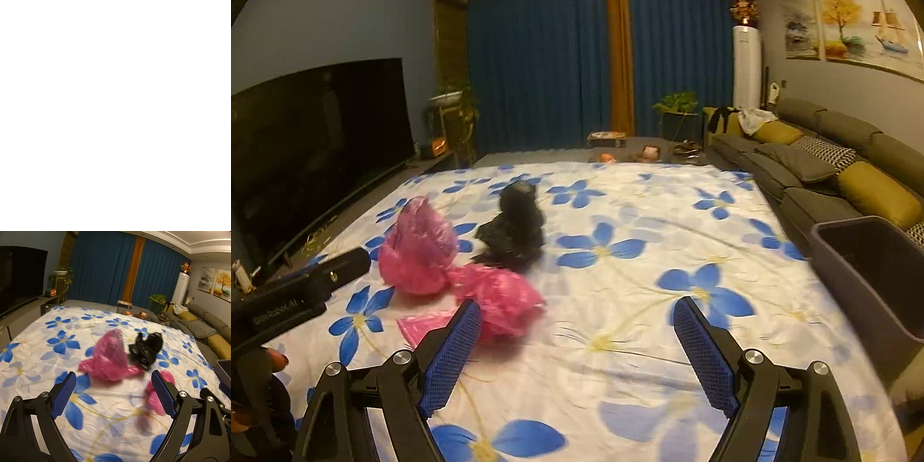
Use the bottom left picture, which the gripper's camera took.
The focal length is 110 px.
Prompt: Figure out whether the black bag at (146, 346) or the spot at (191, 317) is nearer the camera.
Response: The black bag at (146, 346)

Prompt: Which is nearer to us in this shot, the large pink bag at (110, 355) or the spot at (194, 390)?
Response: The large pink bag at (110, 355)

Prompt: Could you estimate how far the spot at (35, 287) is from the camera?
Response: About 1.145 m

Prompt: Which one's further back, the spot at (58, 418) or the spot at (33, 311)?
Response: The spot at (33, 311)

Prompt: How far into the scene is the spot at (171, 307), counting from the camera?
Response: About 2.359 m

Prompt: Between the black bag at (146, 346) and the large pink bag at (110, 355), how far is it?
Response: About 0.116 m

